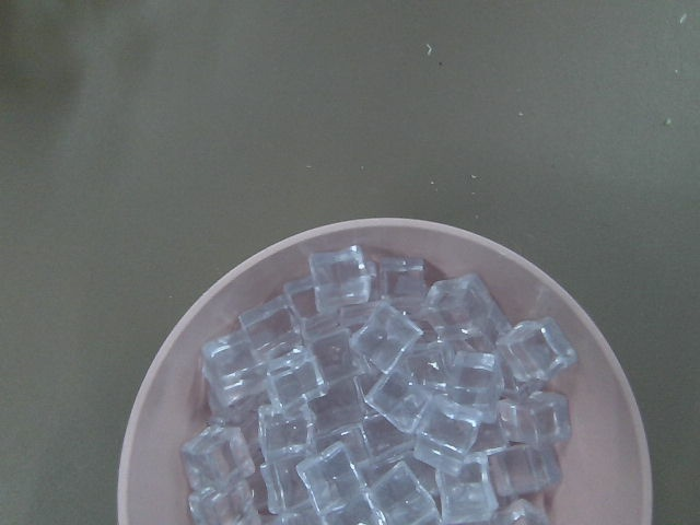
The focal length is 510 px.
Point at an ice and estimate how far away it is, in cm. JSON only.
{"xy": [467, 497], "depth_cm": 22.4}
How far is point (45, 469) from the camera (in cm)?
27.9
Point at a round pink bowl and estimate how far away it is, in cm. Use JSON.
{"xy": [604, 489], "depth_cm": 21.0}
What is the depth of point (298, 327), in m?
0.225
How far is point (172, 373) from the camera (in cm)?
20.0
